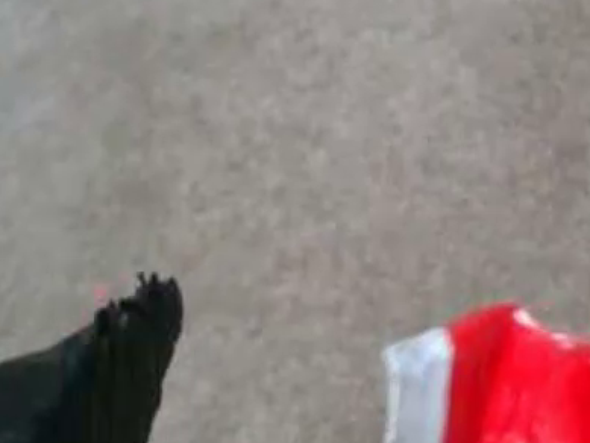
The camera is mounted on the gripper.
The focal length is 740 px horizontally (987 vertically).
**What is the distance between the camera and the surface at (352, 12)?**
About 374 mm.

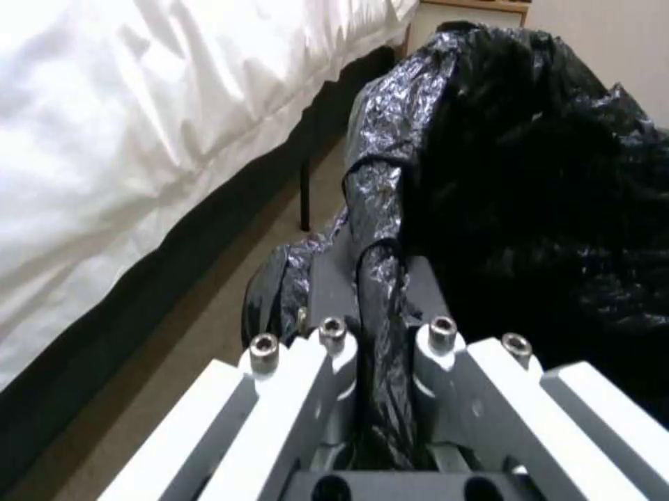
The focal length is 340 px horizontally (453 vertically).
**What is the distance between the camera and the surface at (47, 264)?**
About 245 mm.

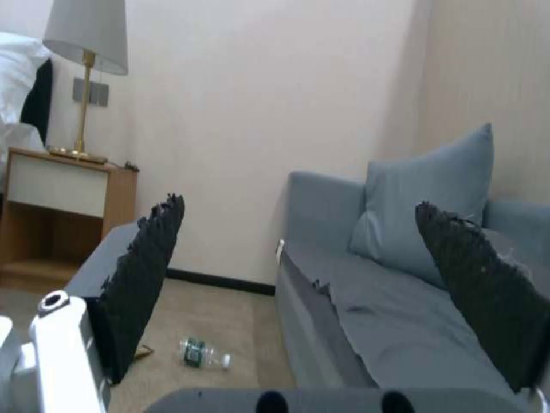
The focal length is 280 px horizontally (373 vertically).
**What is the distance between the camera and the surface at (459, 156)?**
About 1071 mm.

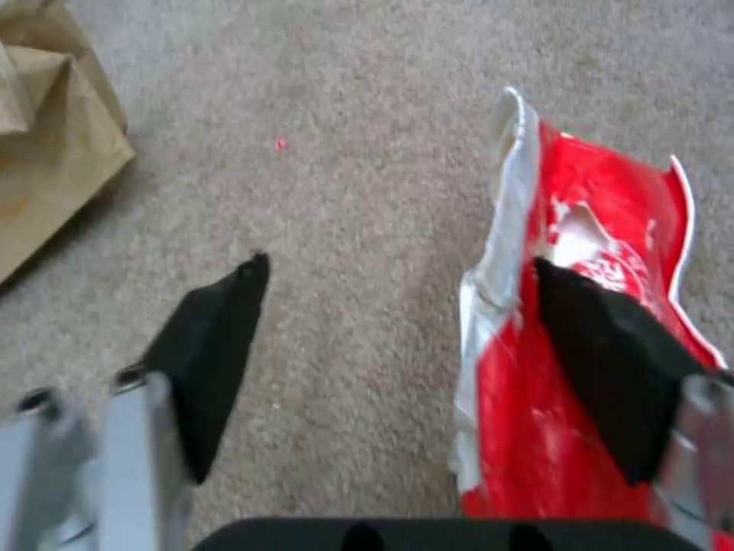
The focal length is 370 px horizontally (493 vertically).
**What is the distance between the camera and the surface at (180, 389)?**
About 77 mm.

